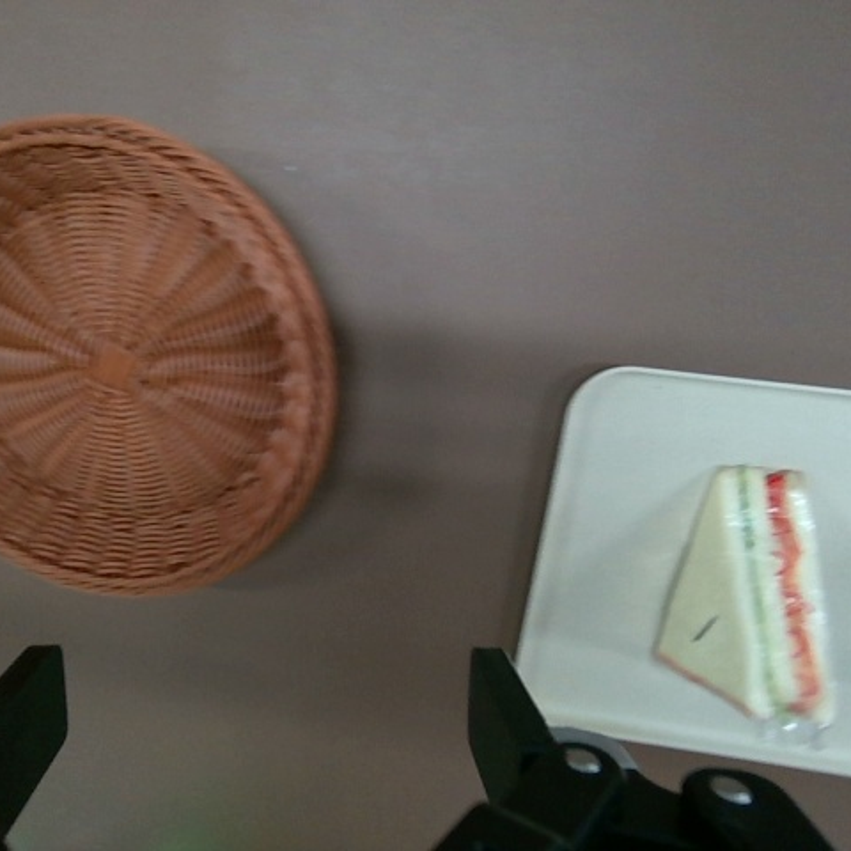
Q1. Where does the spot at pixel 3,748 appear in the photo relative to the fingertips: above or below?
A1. below

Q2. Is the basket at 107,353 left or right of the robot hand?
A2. left

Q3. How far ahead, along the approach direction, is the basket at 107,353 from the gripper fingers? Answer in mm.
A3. 298 millimeters

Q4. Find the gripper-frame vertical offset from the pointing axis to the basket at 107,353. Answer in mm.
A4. up: 57 millimeters

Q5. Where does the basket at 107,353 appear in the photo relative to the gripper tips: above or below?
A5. above

